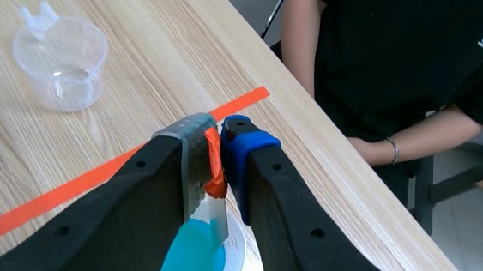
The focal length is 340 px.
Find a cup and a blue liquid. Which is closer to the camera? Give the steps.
Cup: at (60, 51), depth ≈ 42.4 cm
Blue liquid: at (191, 270), depth ≈ 36.3 cm
Comparison: 36.3 < 42.4
Closer: blue liquid
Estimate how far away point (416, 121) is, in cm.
72.0
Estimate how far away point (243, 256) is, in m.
0.320
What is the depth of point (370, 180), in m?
0.511
